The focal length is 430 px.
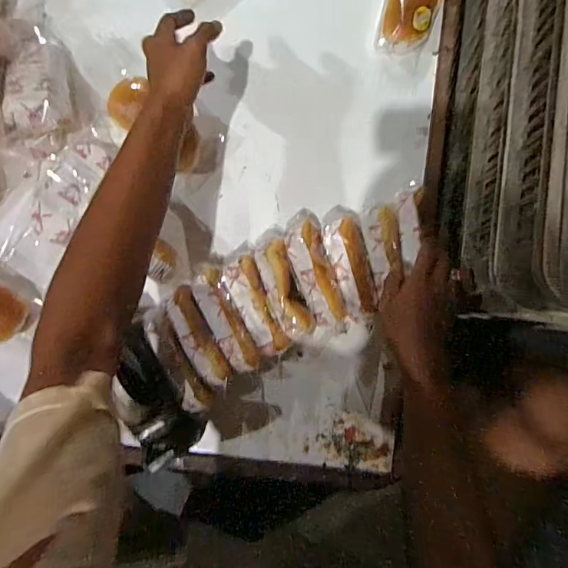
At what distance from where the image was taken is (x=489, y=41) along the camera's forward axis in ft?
1.805

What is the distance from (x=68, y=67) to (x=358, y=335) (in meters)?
0.540

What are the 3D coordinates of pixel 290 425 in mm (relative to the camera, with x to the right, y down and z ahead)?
(9, 199, 610)

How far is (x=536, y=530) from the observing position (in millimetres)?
427

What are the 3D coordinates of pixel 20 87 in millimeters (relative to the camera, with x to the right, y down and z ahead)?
(-321, -240, 528)

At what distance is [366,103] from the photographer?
608 mm

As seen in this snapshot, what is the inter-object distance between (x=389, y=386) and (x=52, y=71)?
0.610 m

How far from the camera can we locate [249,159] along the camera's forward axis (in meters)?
0.611

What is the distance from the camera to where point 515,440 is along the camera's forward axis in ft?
1.527

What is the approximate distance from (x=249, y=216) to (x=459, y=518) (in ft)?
1.469

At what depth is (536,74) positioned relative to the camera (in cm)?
45.0

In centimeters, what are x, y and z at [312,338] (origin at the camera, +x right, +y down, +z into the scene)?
(3.9, 7.6, 61.1)

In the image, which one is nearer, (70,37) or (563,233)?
(563,233)

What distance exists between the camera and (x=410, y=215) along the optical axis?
54.2cm

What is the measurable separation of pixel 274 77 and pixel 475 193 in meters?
0.319

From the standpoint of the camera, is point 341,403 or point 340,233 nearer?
point 340,233

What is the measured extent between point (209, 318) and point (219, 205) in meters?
0.166

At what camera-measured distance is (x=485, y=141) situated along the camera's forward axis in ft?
1.768

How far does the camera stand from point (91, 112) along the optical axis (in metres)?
0.604

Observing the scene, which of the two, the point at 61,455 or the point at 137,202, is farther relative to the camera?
the point at 137,202

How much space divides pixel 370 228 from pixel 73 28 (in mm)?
511

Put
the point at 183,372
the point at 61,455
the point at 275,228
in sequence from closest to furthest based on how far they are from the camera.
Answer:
the point at 61,455, the point at 183,372, the point at 275,228

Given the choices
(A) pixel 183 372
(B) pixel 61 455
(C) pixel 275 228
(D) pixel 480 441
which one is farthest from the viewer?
(C) pixel 275 228
